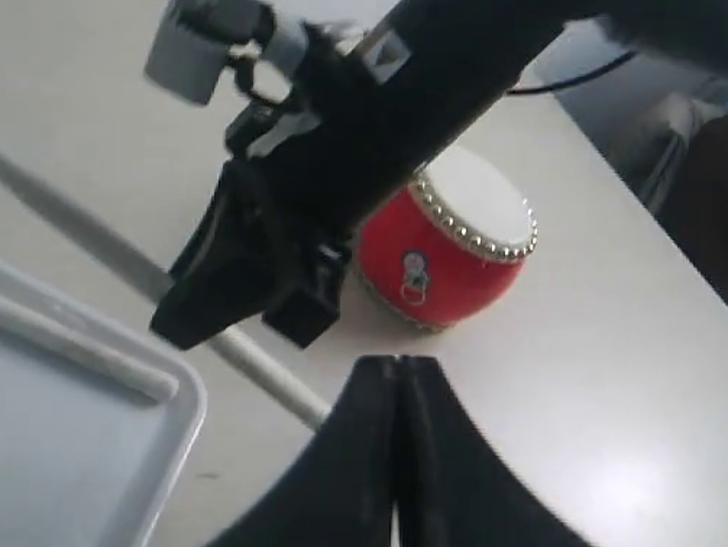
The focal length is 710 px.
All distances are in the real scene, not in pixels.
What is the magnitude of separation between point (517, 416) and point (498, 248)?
0.480ft

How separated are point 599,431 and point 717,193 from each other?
661 millimetres

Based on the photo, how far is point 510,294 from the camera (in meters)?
0.67

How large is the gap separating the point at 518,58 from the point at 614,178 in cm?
79.1

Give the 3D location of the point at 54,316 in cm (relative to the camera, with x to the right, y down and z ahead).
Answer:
(-17.4, 2.3, 41.7)

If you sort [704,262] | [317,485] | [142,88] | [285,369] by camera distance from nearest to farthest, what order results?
[317,485], [285,369], [142,88], [704,262]

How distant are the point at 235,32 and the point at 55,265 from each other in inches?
9.87

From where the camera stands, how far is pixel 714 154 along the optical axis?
1122 millimetres

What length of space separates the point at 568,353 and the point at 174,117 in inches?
15.91

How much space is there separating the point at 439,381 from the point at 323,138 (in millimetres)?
182

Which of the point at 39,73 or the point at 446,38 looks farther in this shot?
the point at 39,73

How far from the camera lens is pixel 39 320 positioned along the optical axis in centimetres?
41.5

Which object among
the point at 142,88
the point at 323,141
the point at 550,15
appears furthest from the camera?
the point at 142,88

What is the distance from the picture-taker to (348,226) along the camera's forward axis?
291mm

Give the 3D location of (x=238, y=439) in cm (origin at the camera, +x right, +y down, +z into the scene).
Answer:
(-7.3, 9.7, 43.3)

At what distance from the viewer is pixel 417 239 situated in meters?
0.51

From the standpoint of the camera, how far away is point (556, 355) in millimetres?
645

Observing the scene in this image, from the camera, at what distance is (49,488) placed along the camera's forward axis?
0.36 m

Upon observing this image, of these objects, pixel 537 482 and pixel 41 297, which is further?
pixel 537 482

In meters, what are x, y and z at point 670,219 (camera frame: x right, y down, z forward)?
(0.512, -0.090, 1.168)

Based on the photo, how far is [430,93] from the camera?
0.26 metres

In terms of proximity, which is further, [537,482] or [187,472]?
[537,482]

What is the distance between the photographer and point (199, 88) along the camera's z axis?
0.877 feet
